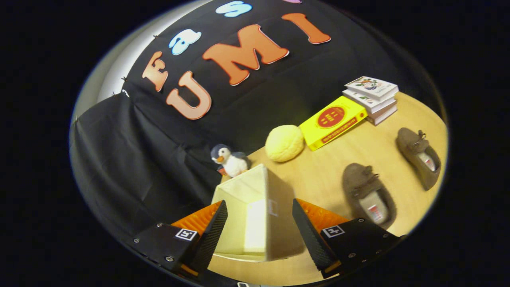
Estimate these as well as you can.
Determine the physical width of the yellow bun-shaped plush seen at [284, 142]. Use millimetres. Answer: Around 152 mm.
Which lies at the greater depth: the box seen at [344, 113] or the toy penguin seen at [234, 160]? Answer: The toy penguin.
